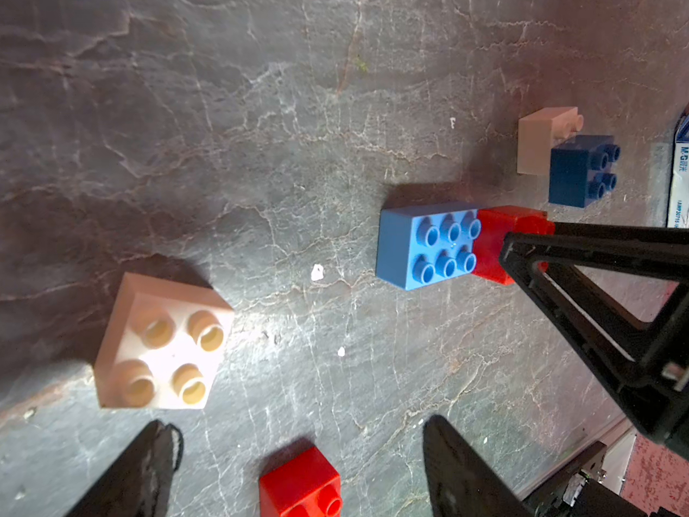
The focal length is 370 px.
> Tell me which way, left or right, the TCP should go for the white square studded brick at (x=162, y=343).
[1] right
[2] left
2
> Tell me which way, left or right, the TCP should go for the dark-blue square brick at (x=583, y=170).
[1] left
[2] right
2
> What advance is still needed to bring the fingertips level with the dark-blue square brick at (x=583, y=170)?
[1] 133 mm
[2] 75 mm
1
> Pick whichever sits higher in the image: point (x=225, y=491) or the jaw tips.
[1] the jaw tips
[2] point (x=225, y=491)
1
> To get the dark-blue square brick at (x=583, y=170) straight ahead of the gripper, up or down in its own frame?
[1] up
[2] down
1
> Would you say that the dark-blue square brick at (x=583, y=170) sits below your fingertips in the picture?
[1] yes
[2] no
2
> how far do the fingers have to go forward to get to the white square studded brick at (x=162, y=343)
15 mm
